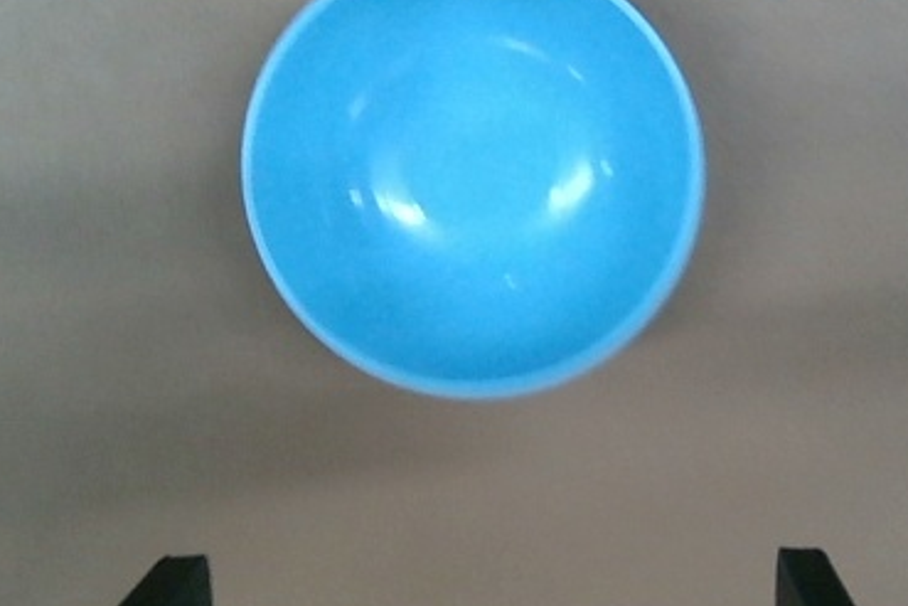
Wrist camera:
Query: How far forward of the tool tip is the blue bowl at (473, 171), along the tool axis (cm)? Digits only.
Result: 17.1
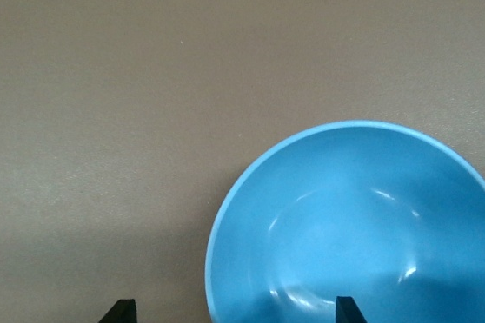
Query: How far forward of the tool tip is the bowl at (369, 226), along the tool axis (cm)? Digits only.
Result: 2.9
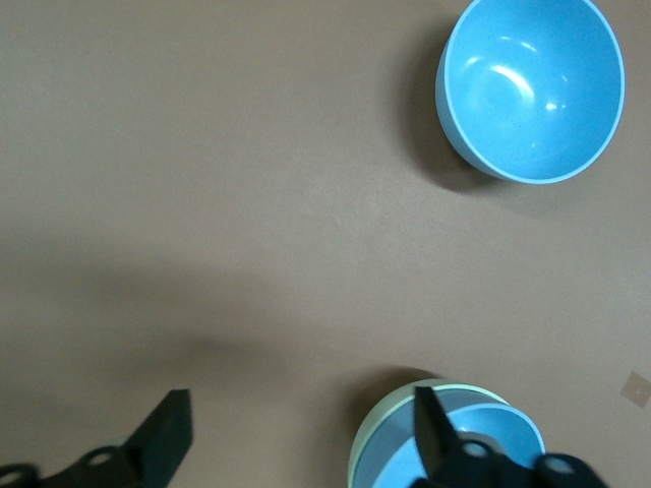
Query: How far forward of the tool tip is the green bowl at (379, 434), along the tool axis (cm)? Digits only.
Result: 7.3
